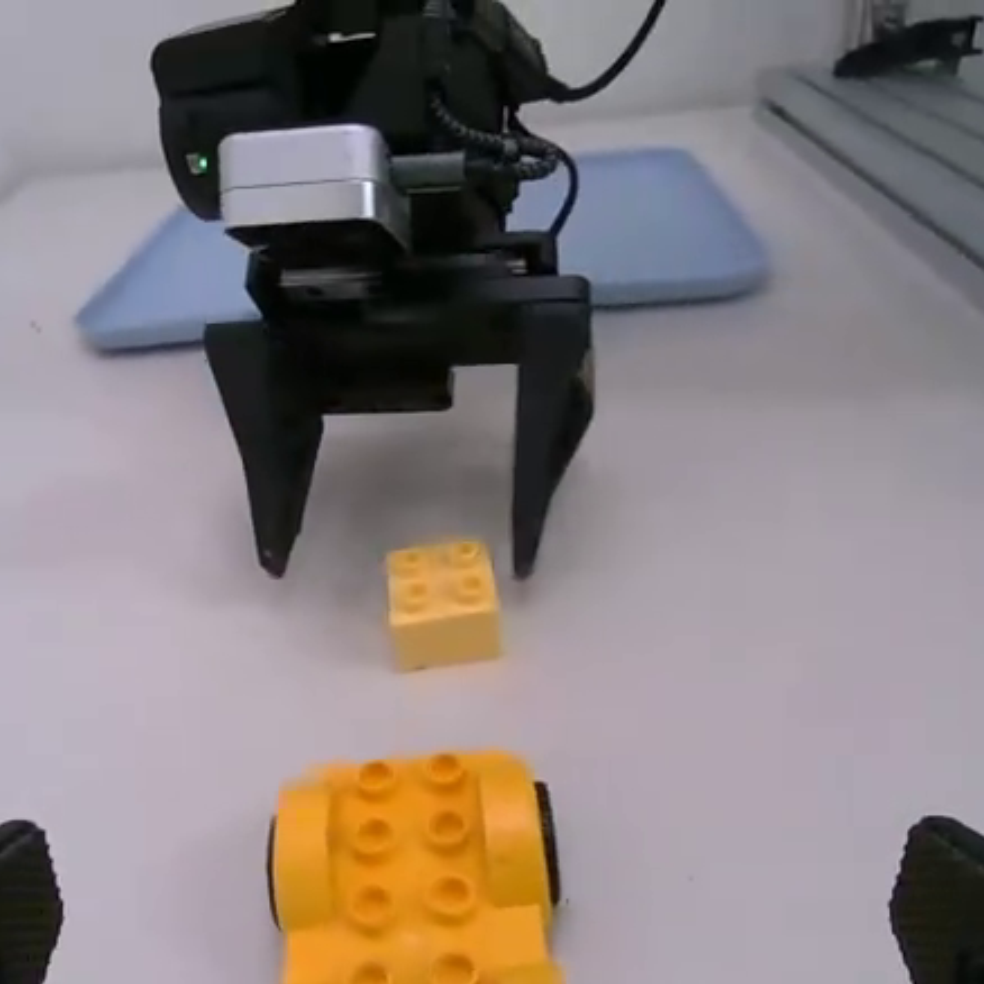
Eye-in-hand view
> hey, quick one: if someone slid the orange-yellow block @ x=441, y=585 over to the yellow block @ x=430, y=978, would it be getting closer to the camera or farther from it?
closer
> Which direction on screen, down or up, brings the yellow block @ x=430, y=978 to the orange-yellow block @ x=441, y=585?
up
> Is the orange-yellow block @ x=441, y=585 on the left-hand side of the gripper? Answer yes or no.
Yes
